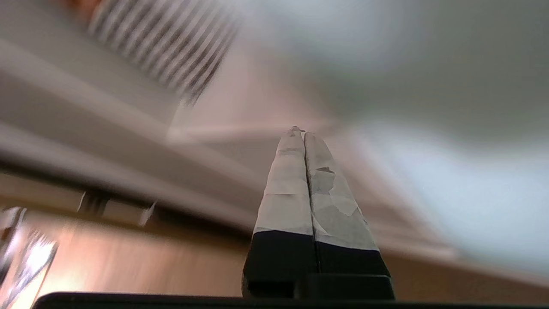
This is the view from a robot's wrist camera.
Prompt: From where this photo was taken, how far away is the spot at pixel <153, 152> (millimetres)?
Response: 589mm

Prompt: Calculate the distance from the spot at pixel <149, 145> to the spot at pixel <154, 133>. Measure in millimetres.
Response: 27mm

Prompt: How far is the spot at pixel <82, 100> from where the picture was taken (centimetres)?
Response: 48.6cm

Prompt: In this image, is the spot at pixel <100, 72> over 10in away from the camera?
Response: yep

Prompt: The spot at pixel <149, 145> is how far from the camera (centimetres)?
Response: 58.4cm

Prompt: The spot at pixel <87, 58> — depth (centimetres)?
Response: 48.0cm

